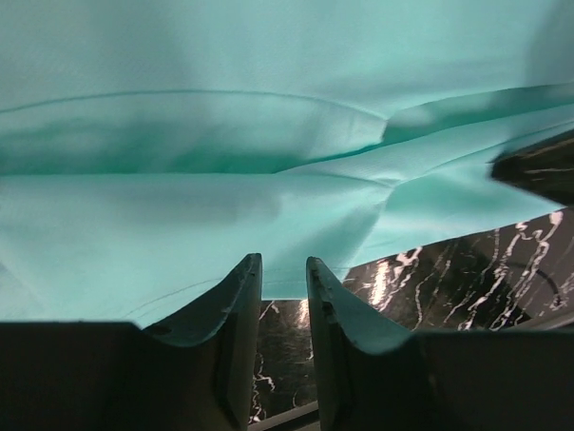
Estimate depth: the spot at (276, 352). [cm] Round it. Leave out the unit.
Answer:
28
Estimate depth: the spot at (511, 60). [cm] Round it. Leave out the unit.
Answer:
20
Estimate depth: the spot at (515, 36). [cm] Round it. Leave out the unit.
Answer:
20
